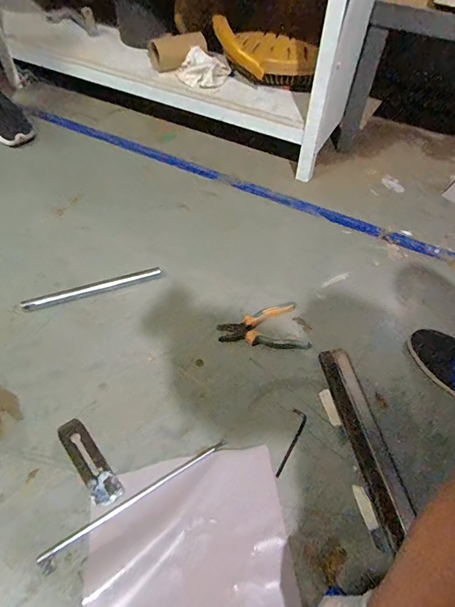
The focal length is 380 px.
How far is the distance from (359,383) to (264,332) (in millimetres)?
209

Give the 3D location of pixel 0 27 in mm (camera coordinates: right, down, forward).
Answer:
(-741, -898, 1238)

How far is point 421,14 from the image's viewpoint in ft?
2.992

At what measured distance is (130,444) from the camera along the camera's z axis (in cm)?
66.6

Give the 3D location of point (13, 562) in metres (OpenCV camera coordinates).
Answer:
(-0.314, 0.379, 0.558)

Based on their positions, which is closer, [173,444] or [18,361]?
[173,444]

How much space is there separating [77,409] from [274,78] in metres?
1.001

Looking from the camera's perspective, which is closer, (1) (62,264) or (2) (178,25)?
(1) (62,264)

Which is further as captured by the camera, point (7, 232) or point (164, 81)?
point (164, 81)

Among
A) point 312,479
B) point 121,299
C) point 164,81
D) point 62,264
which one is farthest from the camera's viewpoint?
point 164,81

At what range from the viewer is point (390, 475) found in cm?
62.6

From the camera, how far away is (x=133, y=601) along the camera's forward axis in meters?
0.533

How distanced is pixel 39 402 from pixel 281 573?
0.499m

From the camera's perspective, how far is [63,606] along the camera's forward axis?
0.529m

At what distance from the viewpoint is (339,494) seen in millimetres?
620

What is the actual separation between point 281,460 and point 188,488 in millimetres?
162

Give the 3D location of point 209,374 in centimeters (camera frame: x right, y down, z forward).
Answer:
(-3.6, 14.1, 75.2)

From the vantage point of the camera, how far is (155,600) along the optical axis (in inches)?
21.14

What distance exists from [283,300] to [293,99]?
620mm

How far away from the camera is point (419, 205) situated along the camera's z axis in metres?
1.083

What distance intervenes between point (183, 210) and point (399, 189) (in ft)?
2.053

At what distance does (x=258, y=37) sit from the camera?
1.043 metres

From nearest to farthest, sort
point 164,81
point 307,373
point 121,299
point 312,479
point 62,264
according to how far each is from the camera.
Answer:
point 312,479, point 307,373, point 121,299, point 62,264, point 164,81
